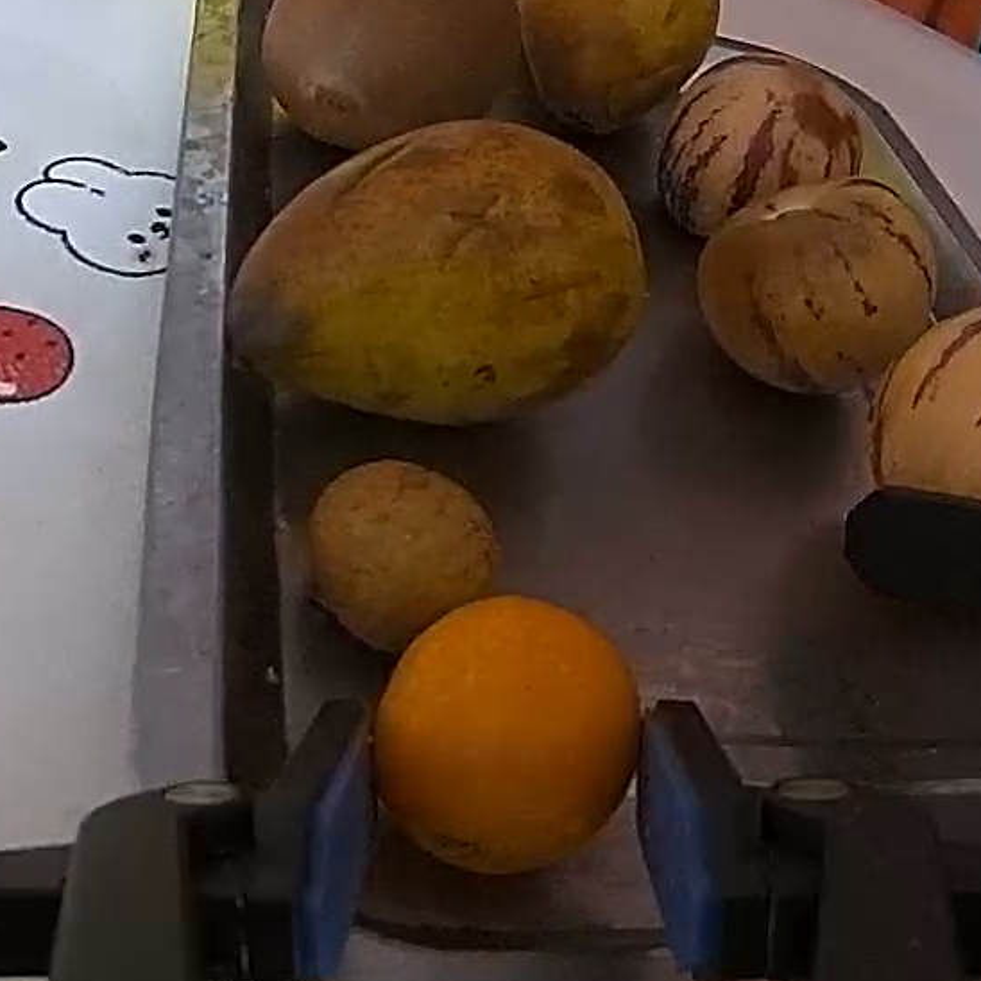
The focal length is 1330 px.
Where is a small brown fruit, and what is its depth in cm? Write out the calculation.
Location: (398, 536)
Edges: (315, 599), (471, 498)
Apparent span = √((471 − 315)² + (599 − 498)²) = 186 px
True span ≈ 2.6 cm
Depth = focal length × true span / apparent span = 1330 × 2.6 / 186 = 18.6 cm
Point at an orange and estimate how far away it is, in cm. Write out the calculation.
Location: (507, 729)
Edges: (455, 866), (559, 607)
Apparent span = √((559 − 455)² + (866 − 607)²) = 279 px
True span ≈ 3.2 cm
Depth = focal length × true span / apparent span = 1330 × 3.2 / 279 = 15.3 cm
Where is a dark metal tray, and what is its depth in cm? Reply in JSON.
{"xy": [675, 503], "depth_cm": 24.0}
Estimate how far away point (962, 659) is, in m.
0.23
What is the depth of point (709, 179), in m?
0.30
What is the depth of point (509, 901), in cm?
16.3
